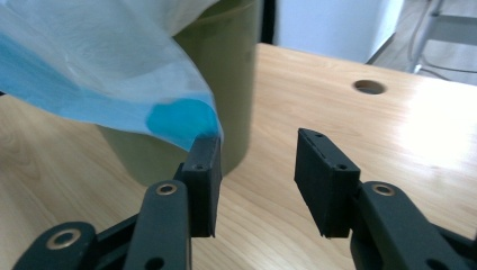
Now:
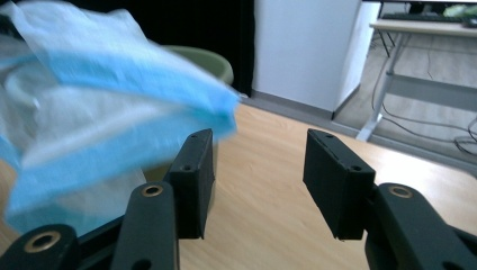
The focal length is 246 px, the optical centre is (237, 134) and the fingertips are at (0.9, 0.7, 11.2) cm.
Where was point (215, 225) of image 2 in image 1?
[253, 169]
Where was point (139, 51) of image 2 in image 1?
out of view
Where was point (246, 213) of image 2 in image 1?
[289, 155]
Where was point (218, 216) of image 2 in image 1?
[256, 159]
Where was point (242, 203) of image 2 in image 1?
[283, 144]
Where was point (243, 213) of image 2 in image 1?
[285, 155]
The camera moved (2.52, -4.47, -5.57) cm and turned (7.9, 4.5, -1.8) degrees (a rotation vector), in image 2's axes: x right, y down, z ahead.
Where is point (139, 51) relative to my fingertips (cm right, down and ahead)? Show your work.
In image 1: out of view, so can't triangulate
Depth by eye: about 16.5 cm
Right of the camera = (x - centre x) * depth / focal length = (139 - 237) * 16.5 / 246 = -6.6 cm
Down from the camera = (y - centre y) * depth / focal length = (51 - 134) * 16.5 / 246 = -5.6 cm
From the fingertips = (right, down, depth) - fingertips = (-6.6, -5.6, 16.5) - (0.9, 0.7, 11.2) = (-7.5, -6.3, 5.3) cm
If I closed now, would that point be between the fingertips? no
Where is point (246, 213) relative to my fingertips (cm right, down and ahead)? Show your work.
In image 1: (289, 155)
Lens distortion: small
Corrected for the turn = (289, 155) rotated by (-7.9, -4.5, 1.8) degrees = (269, 191)
Parallax in x = 269 - 246 = 23 px
Pixels from centre = 269 - 237 = 32 px
Depth = (focal length * move right - pixels from centre * move ahead) / parallax = (246 * 2.52 - 32 * (-5.57)) / 23 = (619.92 - (-178.24)) / 23 = 798.16 / 23 = 34.7 cm
Right of the camera = (x - centre x) * depth / focal length = (246 - 237) * 34.7 / 246 = 1.3 cm
Down from the camera = (y - centre y) * depth / focal length = (213 - 134) * 34.7 / 246 = 11.1 cm
From the fingertips = (right, down, depth) - fingertips = (1.3, 11.1, 34.7) - (0.9, 0.7, 11.2) = (0.4, 10.4, 23.5) cm
If I closed now, would that point be between the fingertips? no
